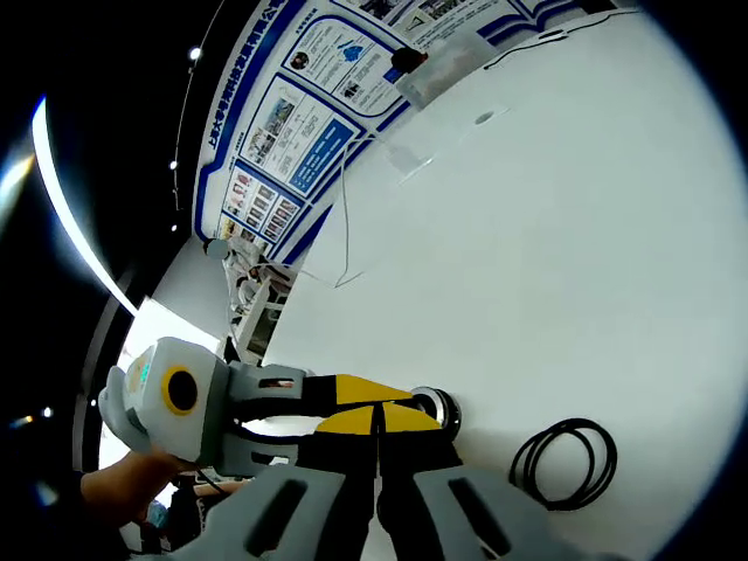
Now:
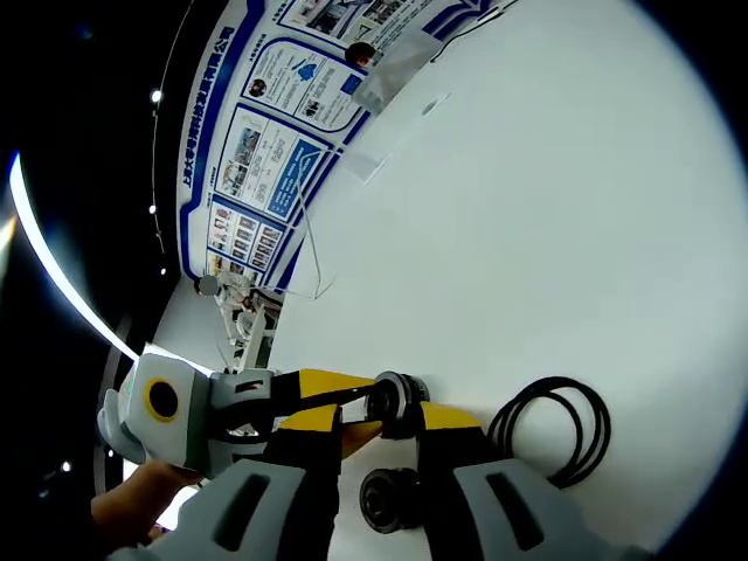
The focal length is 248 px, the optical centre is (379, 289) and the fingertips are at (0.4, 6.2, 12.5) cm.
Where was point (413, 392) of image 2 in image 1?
[451, 410]
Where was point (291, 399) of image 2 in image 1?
[324, 402]
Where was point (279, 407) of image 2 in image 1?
[308, 407]
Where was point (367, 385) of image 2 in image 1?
[405, 398]
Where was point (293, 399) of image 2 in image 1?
[327, 403]
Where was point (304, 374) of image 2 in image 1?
[341, 380]
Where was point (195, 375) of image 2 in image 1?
[216, 364]
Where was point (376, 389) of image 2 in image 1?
[413, 403]
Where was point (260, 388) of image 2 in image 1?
[288, 387]
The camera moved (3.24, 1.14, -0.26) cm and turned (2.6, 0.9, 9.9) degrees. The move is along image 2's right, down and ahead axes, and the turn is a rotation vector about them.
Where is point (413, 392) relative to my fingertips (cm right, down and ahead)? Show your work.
In image 1: (451, 410)
Lens distortion: too large to triangulate
Depth ≈ 12.7 cm
Right of the camera ≈ 1.9 cm
Down from the camera ≈ 5.6 cm
From the fingertips = (right, down, depth) - fingertips = (1.9, 5.6, 12.7) - (0.4, 6.2, 12.5) = (1.5, -0.6, 0.2) cm
If I closed now, would that point be between the fingertips? yes
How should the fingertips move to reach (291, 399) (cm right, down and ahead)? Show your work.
In image 1: (324, 402)
Lens distortion: too large to triangulate
Depth ≈ 13.6 cm
Right of the camera ≈ -5.4 cm
Down from the camera ≈ 6.8 cm
From the fingertips = (right, down, depth) - fingertips = (-5.4, 6.8, 13.6) - (0.4, 6.2, 12.5) = (-5.8, 0.6, 1.1) cm
If I closed now, would that point be between the fingertips? no
